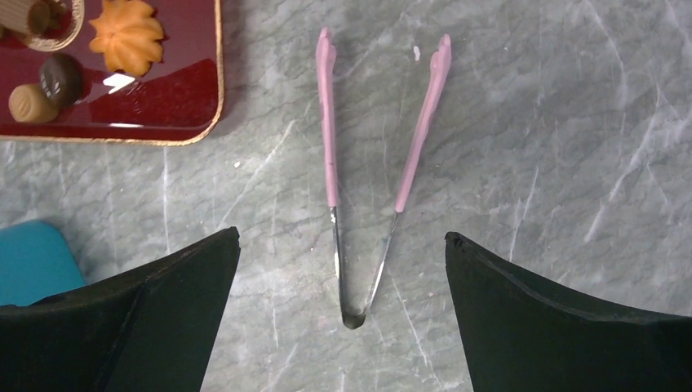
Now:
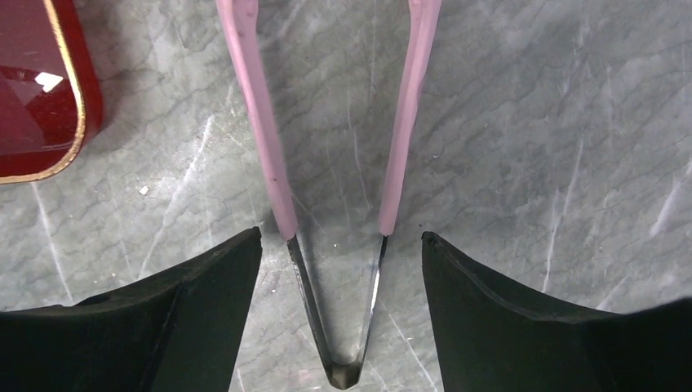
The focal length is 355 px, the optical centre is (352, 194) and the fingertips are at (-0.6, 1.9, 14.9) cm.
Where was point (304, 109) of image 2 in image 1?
[355, 123]
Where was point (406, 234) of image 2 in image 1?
[411, 218]
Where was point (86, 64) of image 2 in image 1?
[224, 78]
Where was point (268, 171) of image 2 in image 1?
[329, 158]
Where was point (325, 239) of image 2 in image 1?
[354, 214]
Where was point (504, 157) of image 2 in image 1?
[484, 172]
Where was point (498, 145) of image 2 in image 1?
[480, 164]
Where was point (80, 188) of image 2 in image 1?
[195, 157]
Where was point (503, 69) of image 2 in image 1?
[487, 114]
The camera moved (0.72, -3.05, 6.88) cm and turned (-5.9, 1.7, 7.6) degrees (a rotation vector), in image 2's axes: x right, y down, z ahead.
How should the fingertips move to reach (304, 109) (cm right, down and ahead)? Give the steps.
Match in image 1: (355, 123)
Lens distortion: small
With the camera's turn undone = (355, 123) rotated by (5.9, -1.7, -7.6) degrees = (332, 85)
Shift in x = 332 - 304 = 28 px
Pixels from centre = 332 - 352 = -20 px
Depth = (focal length × move right - pixels from centre × move ahead) / shift = (355 × 0.72 - (-20) × 6.88) / 28 = (255.6 - (-137.6)) / 28 = 393.2 / 28 = 14.0 cm
Right of the camera = (x - centre x) × depth / focal length = (304 - 352) × 14.0 / 355 = -1.9 cm
Down from the camera = (y - centre y) × depth / focal length = (109 - 194) × 14.0 / 355 = -3.4 cm
Offset = (right, down, depth) - fingertips = (-1.9, -3.4, 14.0) - (-0.6, 1.9, 14.9) = (-1.3, -5.3, -0.9) cm
Is that point where the fingertips would close? no
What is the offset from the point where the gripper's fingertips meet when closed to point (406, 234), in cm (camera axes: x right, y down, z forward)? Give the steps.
Match in image 1: (411, 218)
Lens distortion: small
With the camera's turn undone = (411, 218) rotated by (5.9, -1.7, -7.6) degrees = (400, 174)
Shift in y = 174 - 234 = -60 px
Pixels from centre = 174 - 194 = -20 px
Depth = (focal length × move down - pixels from centre × move ahead) / shift = (355 × (-3.05) - (-20) × 6.88) / (-60) = (-1082.75 - (-137.6)) / (-60) = -945.15 / (-60) = 15.8 cm
Right of the camera = (x - centre x) × depth / focal length = (406 - 352) × 15.8 / 355 = 2.4 cm
Down from the camera = (y - centre y) × depth / focal length = (234 - 194) × 15.8 / 355 = 1.8 cm
Offset = (right, down, depth) - fingertips = (2.4, 1.8, 15.8) - (-0.6, 1.9, 14.9) = (3.0, -0.1, 0.9) cm
Is that point where the fingertips would close? maybe
